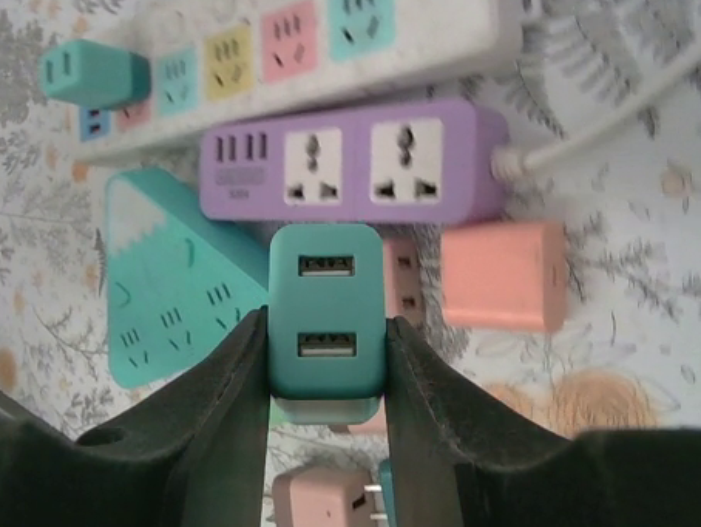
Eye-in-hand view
<question>Give the depth of the point at column 531, row 47 relative to the camera.
A. 24.8cm
B. 124.3cm
C. 72.6cm
D. 42.4cm</question>
<answer>A</answer>
<question>How much further from the lens than the point at column 368, row 493 is the point at column 96, row 217?
A. 7.9cm
B. 14.6cm
C. 4.2cm
D. 2.3cm</question>
<answer>B</answer>
<question>i need the depth for the point at column 321, row 81
A. 10.2cm
B. 27.3cm
C. 16.7cm</question>
<answer>B</answer>
<question>The point at column 155, row 257 is how far from the camera?
A. 7.2cm
B. 33.3cm
C. 15.5cm</question>
<answer>B</answer>
<question>Pick the farther one: the point at column 612, row 309 or the point at column 292, row 462.
A. the point at column 612, row 309
B. the point at column 292, row 462</question>
<answer>B</answer>
<question>Can you estimate how far the point at column 292, row 462 is from the point at column 96, row 217?
A. 40.2cm
B. 23.6cm
C. 13.8cm</question>
<answer>B</answer>
<question>How far is the point at column 531, row 47 located from the point at column 368, row 493?
A. 21.4cm
B. 32.6cm
C. 49.5cm</question>
<answer>A</answer>
